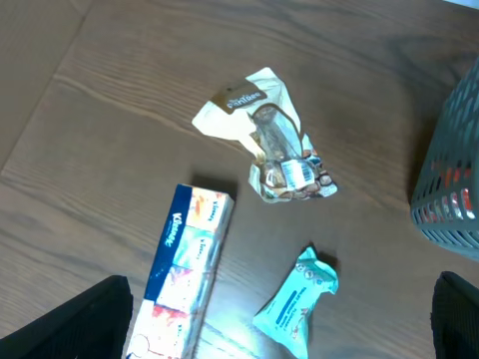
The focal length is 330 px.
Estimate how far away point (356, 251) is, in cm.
45.6
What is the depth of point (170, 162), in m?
0.509
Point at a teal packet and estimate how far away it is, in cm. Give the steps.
Pixel: (280, 319)
Opposite edges: (278, 341), (332, 268)
Size in pixels = sqrt((332 - 278)^2 + (341 - 268)^2) = 91 px
True size: about 11.6 cm
Depth = focal length * true size / size in pixels = 330 * 11.6 / 91 = 42.1 cm
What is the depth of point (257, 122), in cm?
46.2
